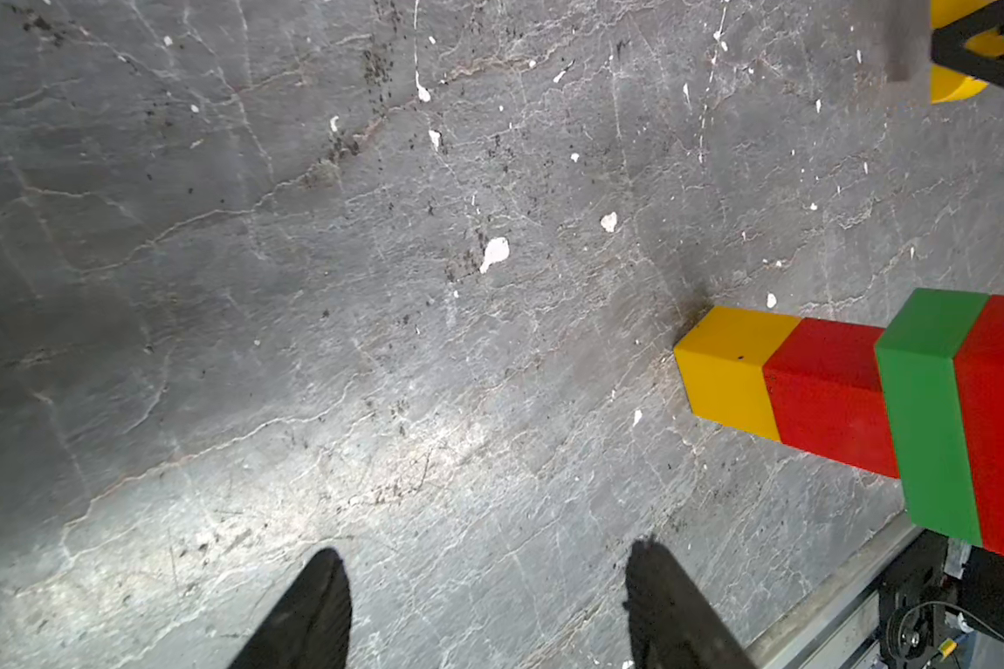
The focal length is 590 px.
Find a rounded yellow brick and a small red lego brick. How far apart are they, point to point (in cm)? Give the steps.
Rounded yellow brick: pixel (728, 347), depth ≈ 22.2 cm
Small red lego brick: pixel (821, 369), depth ≈ 19.2 cm
Gap in the image plane ≈ 1.8 cm
Depth gap = 22.2 − 19.2 = 3.0 cm
Total distance = √(gap in the image plane² + depth gap²) = √(1.8² + 3.0²) = 3.5 cm
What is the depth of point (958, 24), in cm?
29.6
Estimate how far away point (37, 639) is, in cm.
12.3
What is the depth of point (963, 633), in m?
0.407
